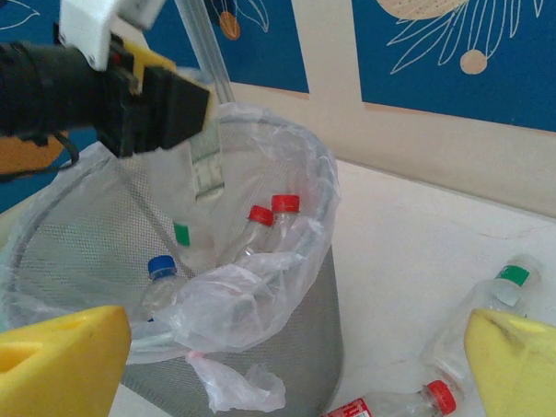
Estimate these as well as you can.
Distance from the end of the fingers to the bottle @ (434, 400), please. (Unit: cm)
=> 33.7 cm in a straight line.
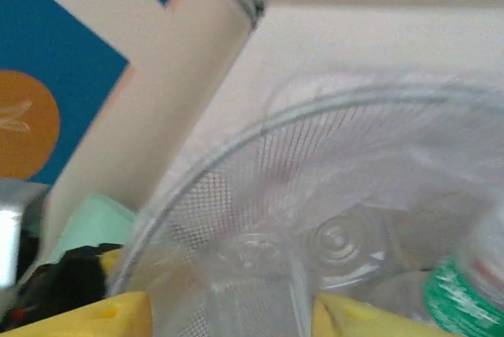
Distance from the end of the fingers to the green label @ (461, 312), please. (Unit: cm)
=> 11.9 cm in a straight line.
